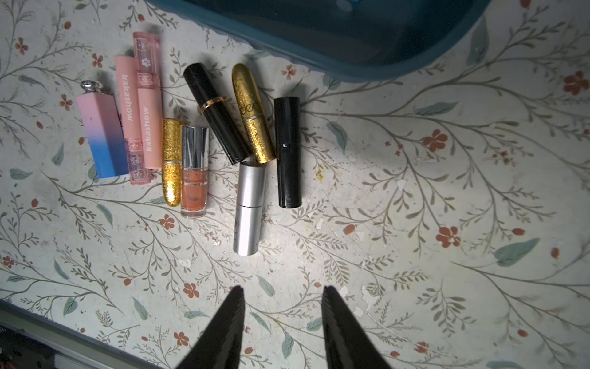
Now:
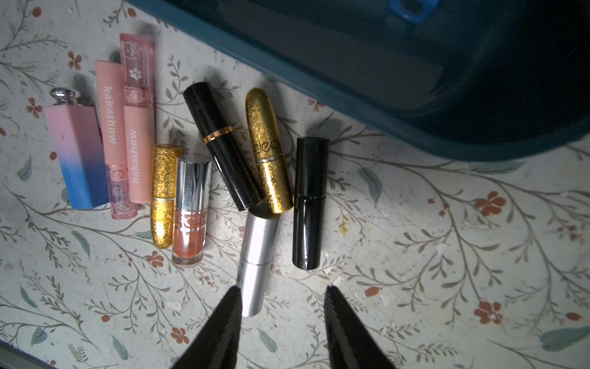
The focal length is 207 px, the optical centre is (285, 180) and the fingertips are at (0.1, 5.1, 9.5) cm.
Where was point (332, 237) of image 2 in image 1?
[311, 184]
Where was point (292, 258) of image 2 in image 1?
[279, 204]
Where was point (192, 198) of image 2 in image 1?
[194, 157]
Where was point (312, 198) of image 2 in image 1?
[288, 144]
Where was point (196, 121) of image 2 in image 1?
[194, 95]
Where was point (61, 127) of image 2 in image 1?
[89, 110]
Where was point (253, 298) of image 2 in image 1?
[250, 238]
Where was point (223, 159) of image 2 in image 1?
[215, 122]
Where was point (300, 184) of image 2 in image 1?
[279, 136]
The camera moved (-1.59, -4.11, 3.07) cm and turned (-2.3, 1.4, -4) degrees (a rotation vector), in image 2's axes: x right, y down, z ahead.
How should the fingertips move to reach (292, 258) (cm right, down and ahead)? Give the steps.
In image 1: (279, 204)
Lens distortion: small
Corrected for the turn = (279, 204) rotated by (2.3, -1.4, 4) degrees = (273, 195)
Shift in y = 195 - 258 = -63 px
Pixels from centre = 195 - 180 = 15 px
Depth = (focal length * move down - pixels from centre * move ahead) / shift = (207 * (-4.11) - 15 * 3.07) / (-63) = (-850.77 - 46.05) / (-63) = -896.82 / (-63) = 14.2 cm
Right of the camera: about 0.4 cm
Down from the camera: about 5.0 cm
Offset = (right, down, depth) - fingertips = (0.4, 5.0, 14.2) - (0.1, 5.1, 9.5) = (0.3, -0.1, 4.7) cm
Between the fingers? no
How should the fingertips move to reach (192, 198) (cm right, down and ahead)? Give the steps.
In image 1: (194, 157)
Lens distortion: small
Corrected for the turn = (194, 157) rotated by (2.3, -1.4, 4) degrees = (189, 142)
Shift in y = 142 - 198 = -56 px
Pixels from centre = 142 - 180 = -38 px
Depth = (focal length * move down - pixels from centre * move ahead) / shift = (207 * (-4.11) - (-38) * 3.07) / (-56) = (-850.77 - (-116.66)) / (-56) = -734.11 / (-56) = 13.1 cm
Right of the camera = (x - centre x) * depth / focal length = (192 - 285) * 13.1 / 207 = -5.9 cm
Down from the camera = (y - centre y) * depth / focal length = (198 - 180) * 13.1 / 207 = 1.1 cm
Offset = (right, down, depth) - fingertips = (-5.9, 1.1, 13.1) - (0.1, 5.1, 9.5) = (-6.0, -4.0, 3.6) cm
Between the fingers? no
